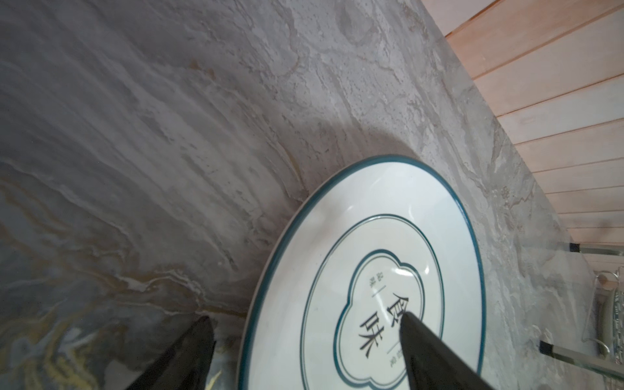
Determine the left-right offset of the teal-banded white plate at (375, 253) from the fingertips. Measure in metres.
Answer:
Estimate: 0.045 metres right.
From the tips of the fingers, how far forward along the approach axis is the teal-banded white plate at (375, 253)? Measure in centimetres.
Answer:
That'd be 5.1 centimetres.
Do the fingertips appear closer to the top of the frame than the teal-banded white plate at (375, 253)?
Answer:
No.
